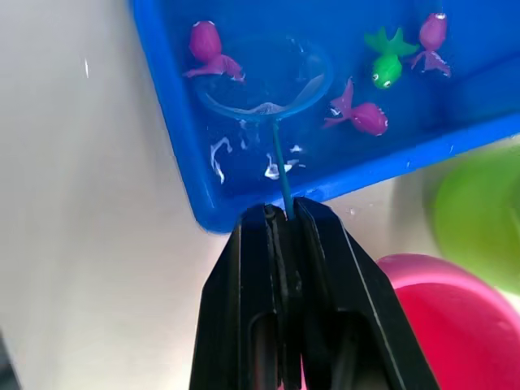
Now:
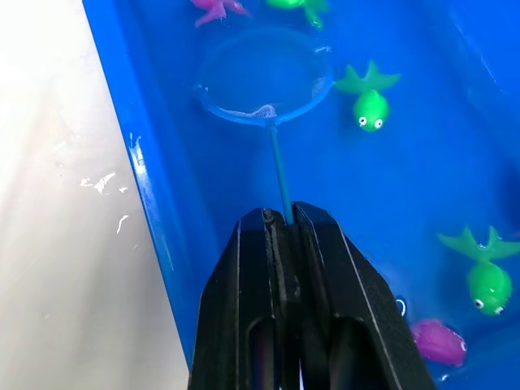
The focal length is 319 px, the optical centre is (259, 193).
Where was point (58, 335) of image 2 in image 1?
[90, 205]
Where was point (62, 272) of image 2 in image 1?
[84, 157]
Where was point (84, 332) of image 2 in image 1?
[110, 202]
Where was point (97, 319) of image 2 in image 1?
[119, 192]
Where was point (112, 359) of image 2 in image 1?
[136, 220]
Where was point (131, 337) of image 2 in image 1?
[148, 204]
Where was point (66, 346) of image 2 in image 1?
[97, 212]
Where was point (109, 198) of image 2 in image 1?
[116, 96]
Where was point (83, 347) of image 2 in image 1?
[111, 212]
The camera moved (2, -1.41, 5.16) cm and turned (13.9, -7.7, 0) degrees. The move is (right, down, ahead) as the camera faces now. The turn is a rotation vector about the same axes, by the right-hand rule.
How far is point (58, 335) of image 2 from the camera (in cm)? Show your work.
Same point in image 1: (90, 205)
Lens distortion: small
Corrected for the turn = (90, 205) rotated by (-13.9, 7.7, 0) degrees = (136, 282)
Disparity in x = 136 - 58 = 78 px
Pixels from centre = 136 - 259 = -123 px
Depth = (focal length × move right - pixels from centre × move ahead) / disparity = (319 × 2 - (-123) × 5.16) / 78 = (638 - (-634.68)) / 78 = 1272.68 / 78 = 16.3 cm
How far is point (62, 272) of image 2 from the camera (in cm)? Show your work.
Same point in image 1: (84, 157)
Lens distortion: small
Corrected for the turn = (84, 157) rotated by (-13.9, 7.7, 0) degrees = (136, 235)
Disparity in x = 136 - 62 = 74 px
Pixels from centre = 136 - 259 = -123 px
Depth = (focal length × move right - pixels from centre × move ahead) / disparity = (319 × 2 - (-123) × 5.16) / 74 = (638 - (-634.68)) / 74 = 1272.68 / 74 = 17.2 cm
